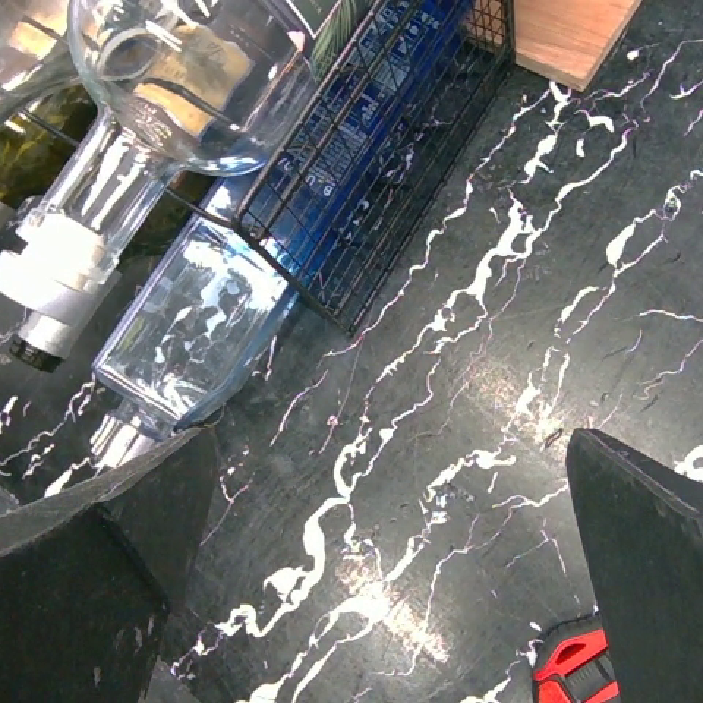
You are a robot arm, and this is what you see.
Q1. Find the left/right offset of the wine bottle located at [25, 154] relative to the tips of the gripper. Measure in m.
A1. Left 0.214 metres.

Q2. How far are you from the wooden board located at [568, 30]? Measure from the fingertips. Measure in m.
A2. 0.330 metres.

Q3. What's the sideways correction so the jaws line up with the rack located at [349, 183]? Measure in m.
A3. Left 0.022 metres.

Q4. How far past the fingertips, in the pointing direction, is the wine bottle located at [25, 154]? Measure in m.
A4. 0.250 metres.

